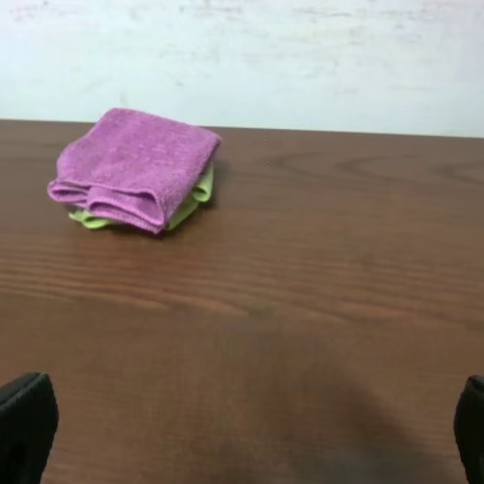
gripper left of the green cloth seen at (199, 195)?
1. No
2. Yes
1.
Is the gripper on the left-hand side of the purple cloth seen at (131, 167)?
1. No
2. Yes
1.
